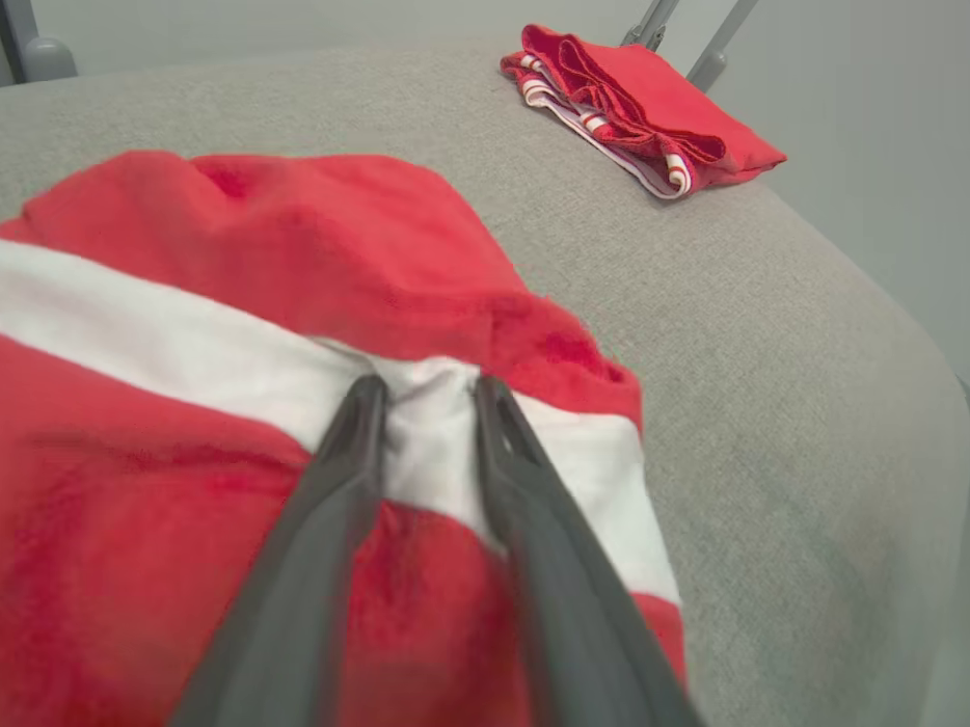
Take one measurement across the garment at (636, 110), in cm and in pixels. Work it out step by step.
Physical size ≈ 18.6 cm
Edges: (523, 30), (737, 182)
Apparent size = sqrt((737 - 523)^2 + (182 - 30)^2) = 262 px
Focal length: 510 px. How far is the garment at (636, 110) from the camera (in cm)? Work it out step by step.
Distance from the camera = focal length * physical size / apparent size = 510 * 18.6 / 262 = 36.2 cm
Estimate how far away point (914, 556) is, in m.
0.225
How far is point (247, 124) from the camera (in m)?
0.248
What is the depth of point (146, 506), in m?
0.084
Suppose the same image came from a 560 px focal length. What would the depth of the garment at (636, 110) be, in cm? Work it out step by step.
Distance from the camera = focal length * physical size / apparent size = 560 * 18.6 / 262 = 39.8 cm
